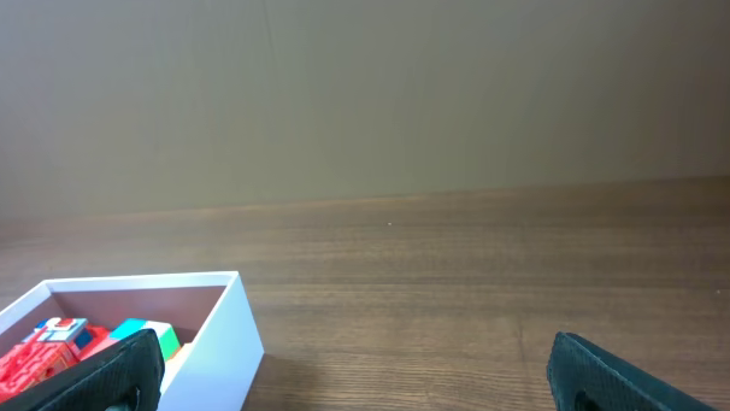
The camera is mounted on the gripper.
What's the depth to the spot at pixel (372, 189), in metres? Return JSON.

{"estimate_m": 0.637}

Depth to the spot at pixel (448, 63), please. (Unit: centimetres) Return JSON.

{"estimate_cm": 53.6}

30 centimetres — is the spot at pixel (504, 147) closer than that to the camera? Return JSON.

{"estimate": false}

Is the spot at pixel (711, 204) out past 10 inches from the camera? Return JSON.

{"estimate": true}

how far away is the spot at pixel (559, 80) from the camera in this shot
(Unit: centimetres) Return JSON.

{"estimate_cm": 52.8}

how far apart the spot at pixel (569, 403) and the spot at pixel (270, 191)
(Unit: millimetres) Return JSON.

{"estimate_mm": 615}

